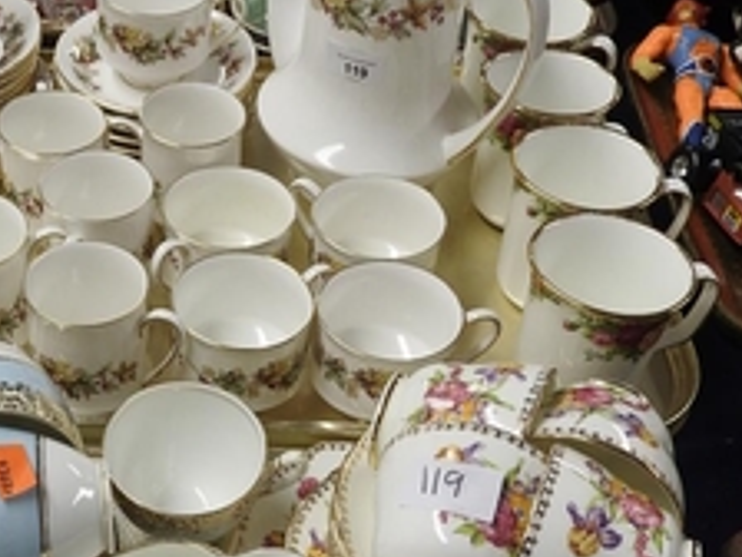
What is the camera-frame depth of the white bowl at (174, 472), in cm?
85.9
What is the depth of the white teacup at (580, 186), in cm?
105.1
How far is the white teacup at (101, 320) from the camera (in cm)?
90.9
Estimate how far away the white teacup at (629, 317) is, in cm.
92.3
